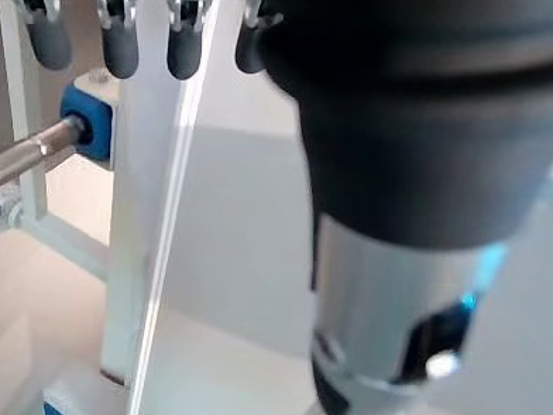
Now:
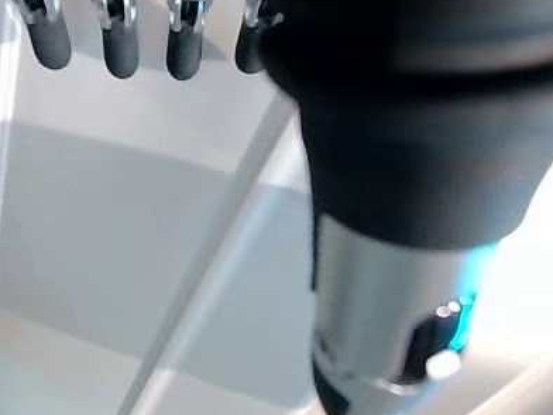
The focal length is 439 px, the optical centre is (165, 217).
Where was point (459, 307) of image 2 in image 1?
on the gripper
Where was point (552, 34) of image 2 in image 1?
on the gripper
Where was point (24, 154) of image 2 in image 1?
[207, 139]
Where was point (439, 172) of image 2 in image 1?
on the gripper
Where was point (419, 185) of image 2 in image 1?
on the gripper
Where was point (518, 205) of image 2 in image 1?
on the gripper
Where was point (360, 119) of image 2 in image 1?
on the gripper
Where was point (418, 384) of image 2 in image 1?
on the gripper
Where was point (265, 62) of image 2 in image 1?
on the gripper
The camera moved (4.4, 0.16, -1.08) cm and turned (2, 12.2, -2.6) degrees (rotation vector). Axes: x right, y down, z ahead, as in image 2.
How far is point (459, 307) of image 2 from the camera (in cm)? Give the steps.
Same point in image 1: it moves with the camera, so can't triangulate
Estimated depth ≈ 6.8 cm
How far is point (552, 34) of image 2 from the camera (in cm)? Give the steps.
Same point in image 1: it moves with the camera, so can't triangulate
Estimated depth ≈ 4.6 cm
